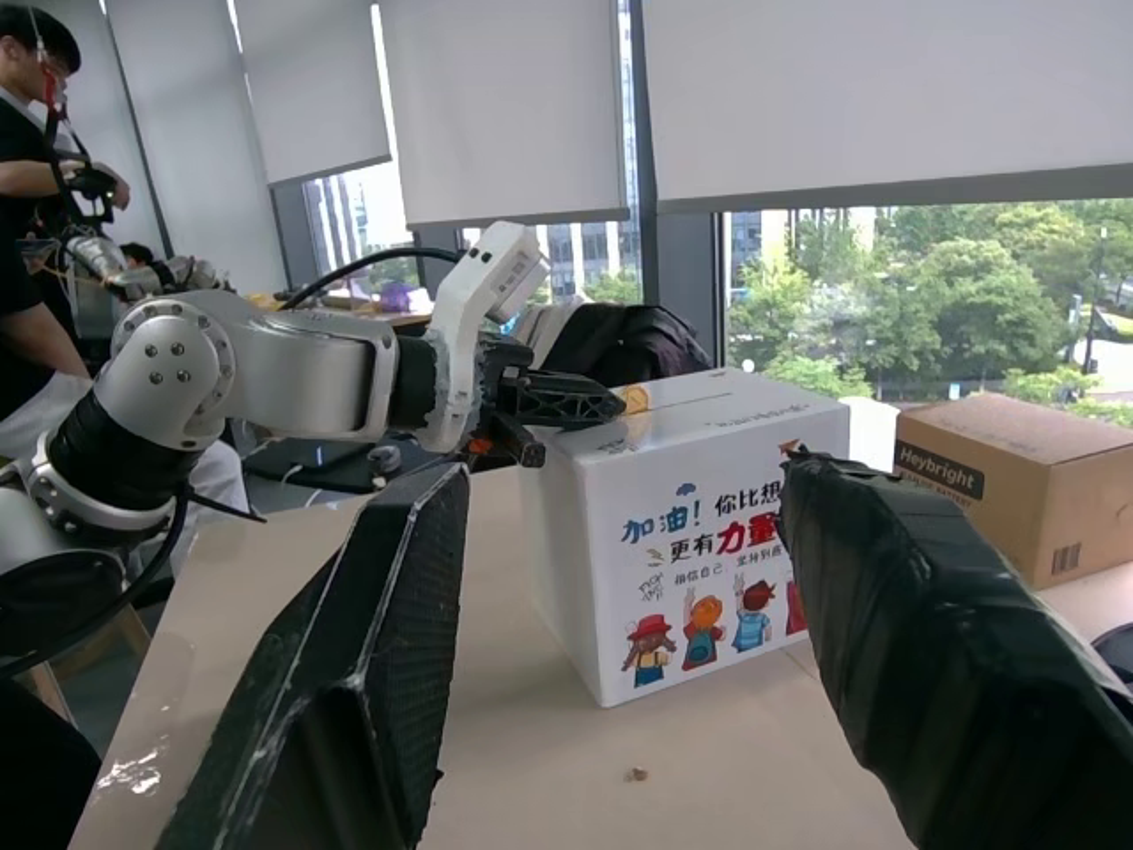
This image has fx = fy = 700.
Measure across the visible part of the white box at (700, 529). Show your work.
Real size: about 17.7 cm
Opposite edges: (650, 383), (744, 658)
Size in the image = sqrt((744 - 650)^2 + (658 - 383)^2) = 291 px
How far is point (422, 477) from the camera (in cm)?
9.2
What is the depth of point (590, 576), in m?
0.37
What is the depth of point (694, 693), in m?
0.40
